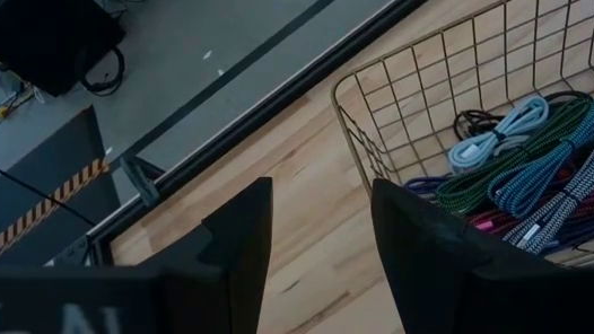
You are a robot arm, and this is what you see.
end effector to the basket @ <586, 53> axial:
30.2 cm
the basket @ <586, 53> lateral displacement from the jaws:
30.5 cm to the right
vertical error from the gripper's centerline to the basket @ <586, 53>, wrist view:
0.4 cm up
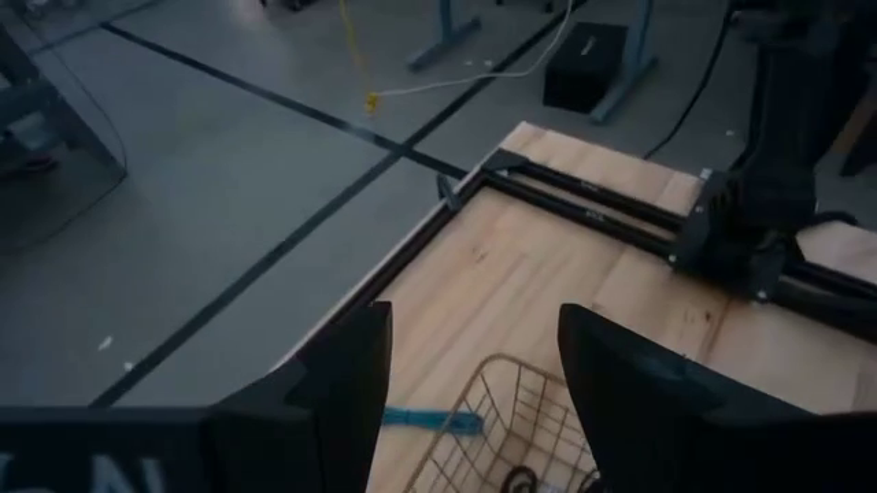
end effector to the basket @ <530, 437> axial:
28.8 cm
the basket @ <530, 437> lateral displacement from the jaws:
8.7 cm to the right
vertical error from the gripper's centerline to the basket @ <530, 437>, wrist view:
30.2 cm down
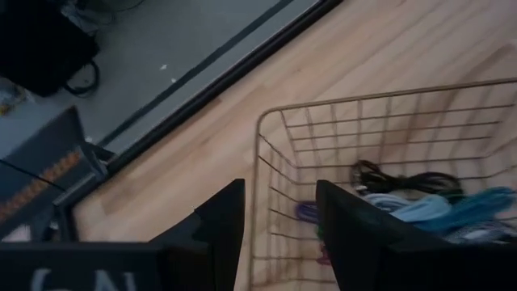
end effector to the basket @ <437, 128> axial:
24.9 cm
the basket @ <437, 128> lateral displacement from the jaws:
23.3 cm to the right
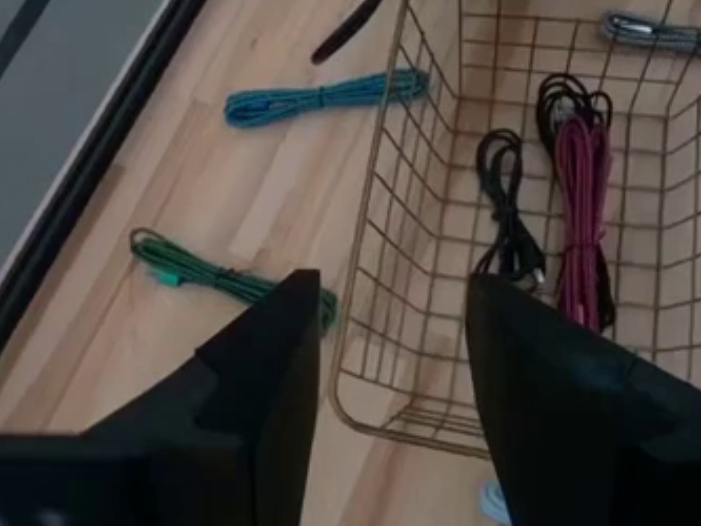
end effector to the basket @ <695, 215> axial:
34.3 cm
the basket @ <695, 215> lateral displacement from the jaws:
23.5 cm to the right
